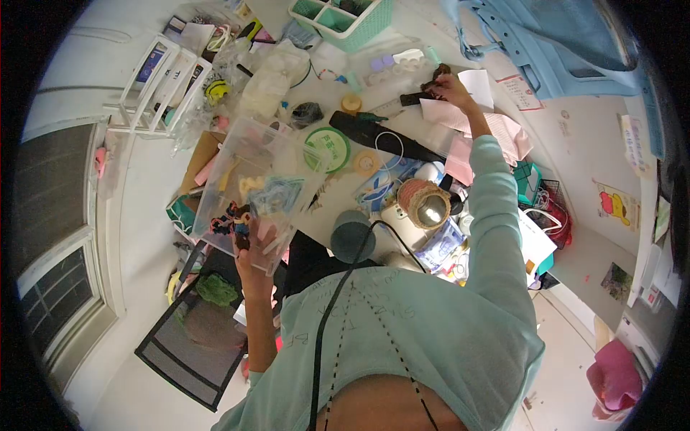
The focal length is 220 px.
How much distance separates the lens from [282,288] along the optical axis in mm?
877

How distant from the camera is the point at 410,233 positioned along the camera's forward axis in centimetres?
56.3

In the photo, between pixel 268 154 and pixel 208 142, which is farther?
pixel 268 154

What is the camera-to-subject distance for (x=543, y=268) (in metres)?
0.51

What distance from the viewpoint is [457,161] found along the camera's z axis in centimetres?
47.2

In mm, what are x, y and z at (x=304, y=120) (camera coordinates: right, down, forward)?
(-97, -219, 436)

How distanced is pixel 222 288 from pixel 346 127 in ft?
2.96

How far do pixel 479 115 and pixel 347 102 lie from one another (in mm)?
278

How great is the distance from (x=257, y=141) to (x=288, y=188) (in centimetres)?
25.6

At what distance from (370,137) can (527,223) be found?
50.7 centimetres

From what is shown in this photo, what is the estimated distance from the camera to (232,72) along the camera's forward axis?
37.1 cm

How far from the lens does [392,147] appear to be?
0.49 metres

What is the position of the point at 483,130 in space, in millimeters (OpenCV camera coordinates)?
(254, -172, 336)

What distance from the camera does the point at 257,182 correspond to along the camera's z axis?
317mm

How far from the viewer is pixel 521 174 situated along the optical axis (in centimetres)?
43.3

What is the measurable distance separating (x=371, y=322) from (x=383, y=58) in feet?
1.68

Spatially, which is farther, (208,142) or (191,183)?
(191,183)

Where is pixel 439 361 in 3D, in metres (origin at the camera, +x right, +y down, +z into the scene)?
(0.088, 0.137, 0.170)

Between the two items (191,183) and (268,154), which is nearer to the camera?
(191,183)

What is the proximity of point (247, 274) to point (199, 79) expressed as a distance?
0.46 metres

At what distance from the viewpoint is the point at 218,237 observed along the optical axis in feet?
1.09

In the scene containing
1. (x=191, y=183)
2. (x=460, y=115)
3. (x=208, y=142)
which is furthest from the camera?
(x=460, y=115)

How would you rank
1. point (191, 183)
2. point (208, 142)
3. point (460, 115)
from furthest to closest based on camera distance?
1. point (460, 115)
2. point (191, 183)
3. point (208, 142)
